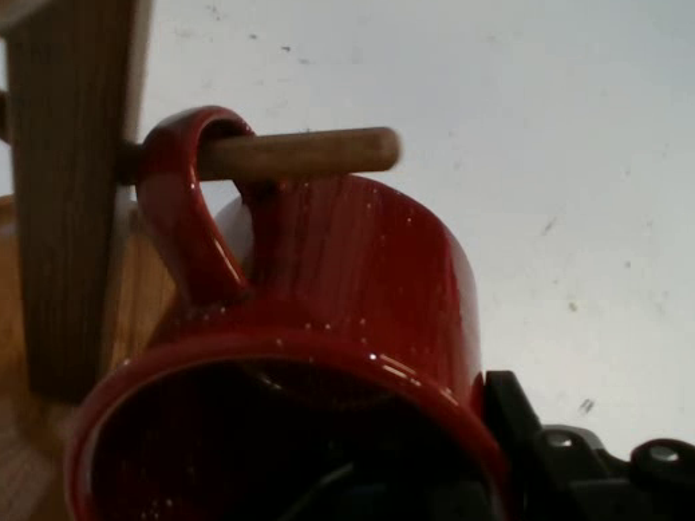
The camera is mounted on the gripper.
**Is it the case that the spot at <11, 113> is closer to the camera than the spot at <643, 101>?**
yes

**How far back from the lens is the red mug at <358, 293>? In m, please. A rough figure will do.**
0.15 m

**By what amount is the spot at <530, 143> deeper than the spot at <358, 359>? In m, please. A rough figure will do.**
0.31 m

